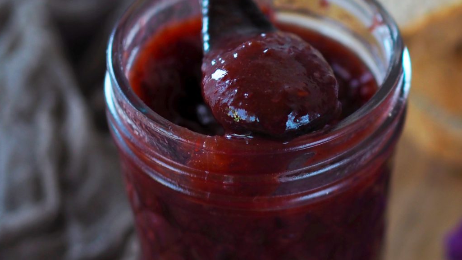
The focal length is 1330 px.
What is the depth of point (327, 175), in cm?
29.7
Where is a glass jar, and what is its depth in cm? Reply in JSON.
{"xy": [264, 208], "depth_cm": 29.8}
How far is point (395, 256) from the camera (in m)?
0.407
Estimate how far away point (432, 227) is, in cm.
41.5
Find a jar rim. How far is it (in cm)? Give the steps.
Location: (260, 144)
Opposite edges: (108, 66), (407, 64)
Size in the image = √((407 - 108)² + (66 - 64)²) = 299 px
True size ≈ 6.7 cm
Depth = focal length · true size / size in the image = 1330 · 6.7 / 299 = 29.8 cm
